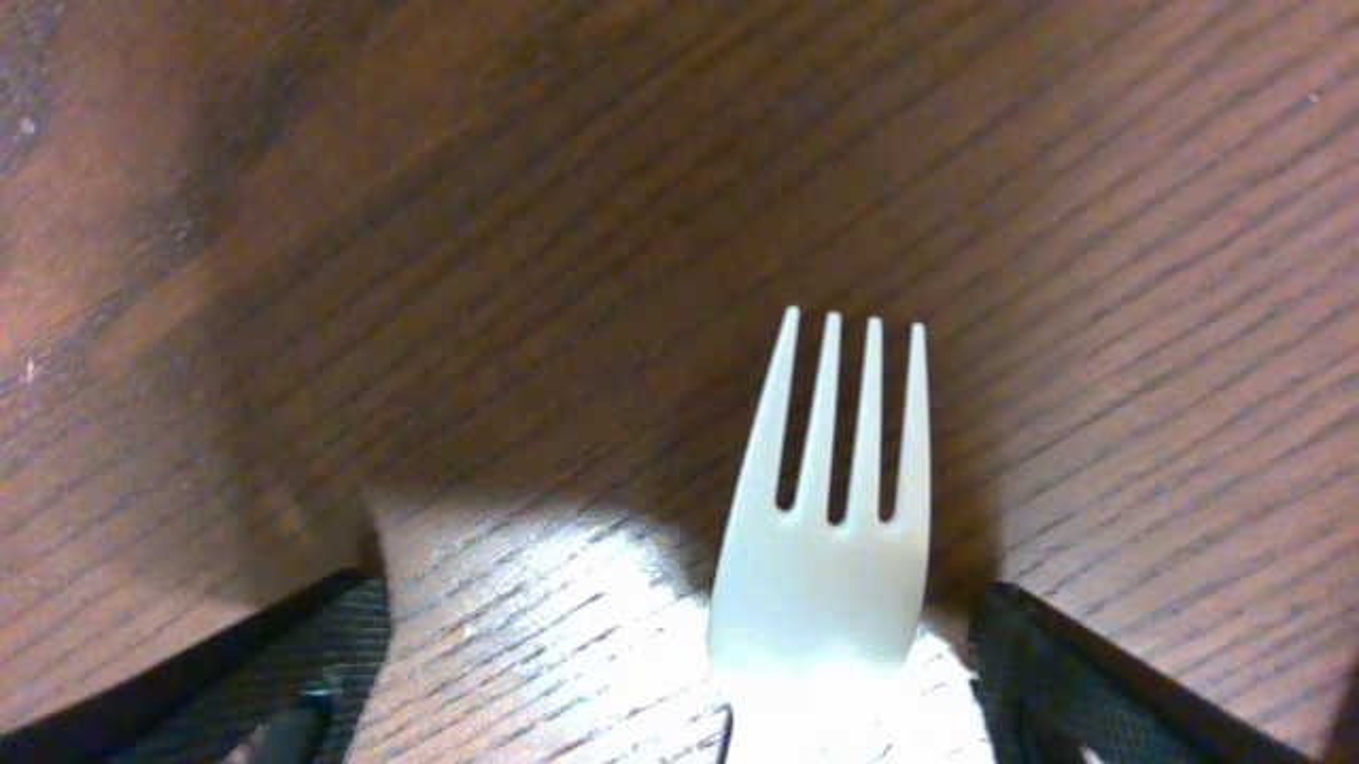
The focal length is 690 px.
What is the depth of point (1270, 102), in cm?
7.6
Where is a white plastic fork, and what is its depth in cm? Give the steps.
Pixel: (818, 591)
Edges: (727, 528), (926, 560)
Apparent size = sqrt((926 - 727)^2 + (560 - 528)^2) = 202 px
Physical size ≈ 2.7 cm
Distance from the camera = focal length * physical size / apparent size = 690 * 2.7 / 202 = 9.2 cm
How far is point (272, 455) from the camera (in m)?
0.091
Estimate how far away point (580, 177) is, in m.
0.080
